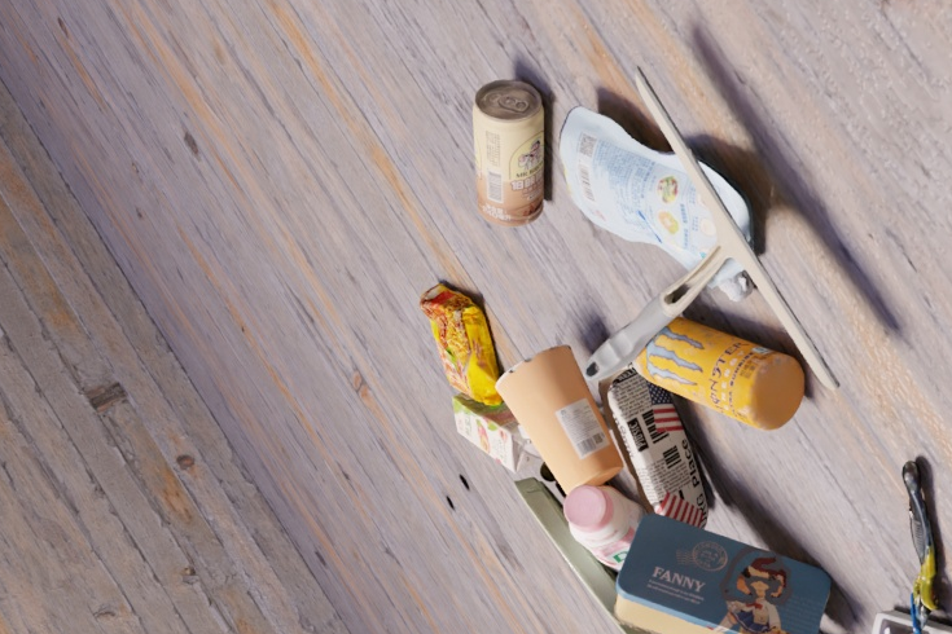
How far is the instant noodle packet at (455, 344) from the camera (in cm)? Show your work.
Edges: (443, 282), (489, 406)
Actual span across the line of sight: about 14.9 cm
Apparent span = sqrt((489 - 443)^2 + (406 - 282)^2) = 132 px
Focal length: about 1190 px
Depth = focal length * actual span / apparent span = 1190 * 14.9 / 132 = 134.3 cm
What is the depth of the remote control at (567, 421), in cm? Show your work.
Edges: (520, 428), (598, 415)
Actual span across the line of sight: about 7.8 cm
Apparent span = sqrt((598 - 520)^2 + (428 - 415)^2) = 79 px
Depth = focal length * actual span / apparent span = 1190 * 7.8 / 79 = 117.5 cm
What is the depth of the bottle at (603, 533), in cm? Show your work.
Edges: (564, 497), (632, 542)
Actual span across the line of sight: about 7.5 cm
Apparent span = sqrt((632 - 564)^2 + (542 - 497)^2) = 82 px
Depth = focal length * actual span / apparent span = 1190 * 7.5 / 82 = 108.8 cm
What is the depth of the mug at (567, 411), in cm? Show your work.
Edges: (535, 355), (601, 485)
Actual span across the line of sight: about 13.2 cm
Apparent span = sqrt((601 - 535)^2 + (485 - 355)^2) = 146 px
Depth = focal length * actual span / apparent span = 1190 * 13.2 / 146 = 107.6 cm
